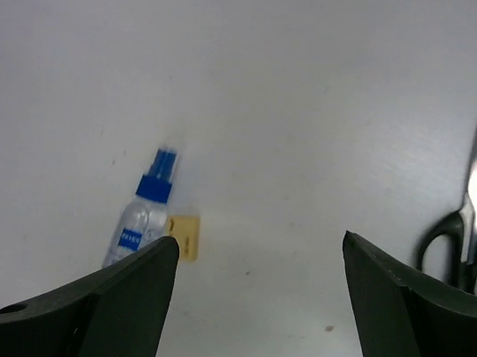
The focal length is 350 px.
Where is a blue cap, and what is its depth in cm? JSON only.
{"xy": [154, 188], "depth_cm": 24.6}
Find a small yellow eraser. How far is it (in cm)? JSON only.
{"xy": [184, 227], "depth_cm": 25.3}
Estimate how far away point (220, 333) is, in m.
0.26
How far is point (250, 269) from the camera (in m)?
0.26
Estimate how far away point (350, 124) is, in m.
0.26
